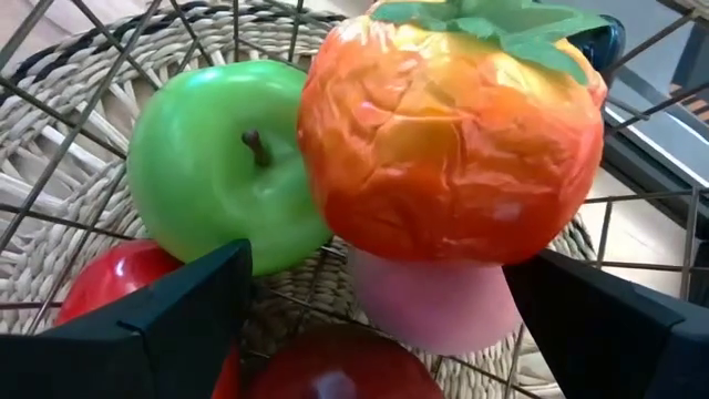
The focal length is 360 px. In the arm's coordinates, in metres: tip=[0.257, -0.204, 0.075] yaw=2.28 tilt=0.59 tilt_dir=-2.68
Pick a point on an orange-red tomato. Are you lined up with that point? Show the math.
Orange-red tomato: at (454, 144)
Where the gripper would land: (389, 260)
Error right in the picture ≈ 0.001 m
Error up in the picture ≈ 0.020 m
Picture right, in the arm's axes = (cos(yaw), sin(yaw)) = (cos(2.28), sin(2.28)) = (-0.651, 0.759)
Picture up, in the arm's axes = (-sin(yaw), cos(yaw)) = (-0.759, -0.651)
Move = error right * picture right + error up * picture up = 0.001 * (-0.651, 0.759) + 0.020 * (-0.759, -0.651) = (-0.016, -0.012) m
New position = tip + move = (0.257, -0.204) + (-0.016, -0.012) = (0.241, -0.216) m
Length of the move = sqrt((-0.016)^2 + (-0.012)^2) = 0.02000 m
Lined up (within 0.02 m)? 0.02000 >= 0.02, so no
